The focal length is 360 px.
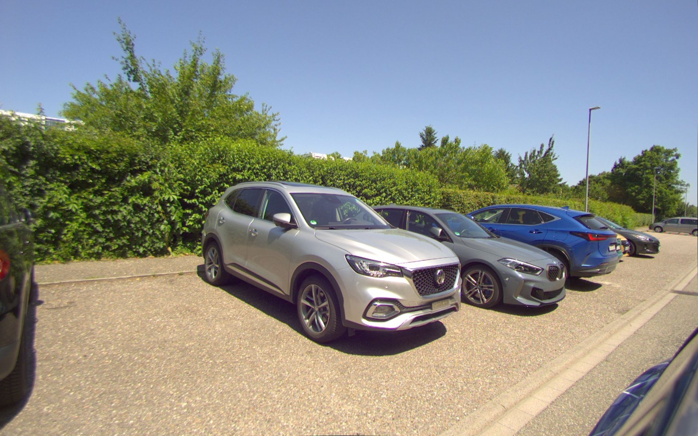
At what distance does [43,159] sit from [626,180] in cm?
8878

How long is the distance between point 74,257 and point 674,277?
45.9ft

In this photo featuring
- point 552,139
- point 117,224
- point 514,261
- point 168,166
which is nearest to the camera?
point 514,261

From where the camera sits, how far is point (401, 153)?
19534 mm

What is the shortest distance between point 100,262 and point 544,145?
30.3m

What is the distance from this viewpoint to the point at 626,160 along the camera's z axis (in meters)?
71.2

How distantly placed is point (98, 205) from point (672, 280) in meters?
13.1

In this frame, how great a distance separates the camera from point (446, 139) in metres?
16.9

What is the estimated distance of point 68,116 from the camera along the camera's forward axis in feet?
29.9

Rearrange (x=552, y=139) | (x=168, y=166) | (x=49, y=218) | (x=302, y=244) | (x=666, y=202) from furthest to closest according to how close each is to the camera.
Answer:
1. (x=666, y=202)
2. (x=552, y=139)
3. (x=168, y=166)
4. (x=49, y=218)
5. (x=302, y=244)

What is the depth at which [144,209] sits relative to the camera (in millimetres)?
7258

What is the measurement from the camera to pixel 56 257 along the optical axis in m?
6.39

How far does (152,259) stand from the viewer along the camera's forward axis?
7.01m

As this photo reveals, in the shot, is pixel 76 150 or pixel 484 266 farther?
pixel 76 150

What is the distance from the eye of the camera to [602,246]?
7053 millimetres

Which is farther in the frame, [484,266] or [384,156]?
[384,156]

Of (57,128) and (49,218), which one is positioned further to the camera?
(57,128)

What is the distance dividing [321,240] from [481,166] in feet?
46.7

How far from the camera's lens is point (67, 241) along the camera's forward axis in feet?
21.5

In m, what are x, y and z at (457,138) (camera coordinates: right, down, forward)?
(5.33, -3.40, 16.99)

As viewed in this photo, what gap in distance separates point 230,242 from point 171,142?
4686 mm

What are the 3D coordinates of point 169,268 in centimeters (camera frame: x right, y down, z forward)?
(-310, 94, 639)

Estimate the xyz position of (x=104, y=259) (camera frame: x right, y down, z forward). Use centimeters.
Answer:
(-451, 82, 681)
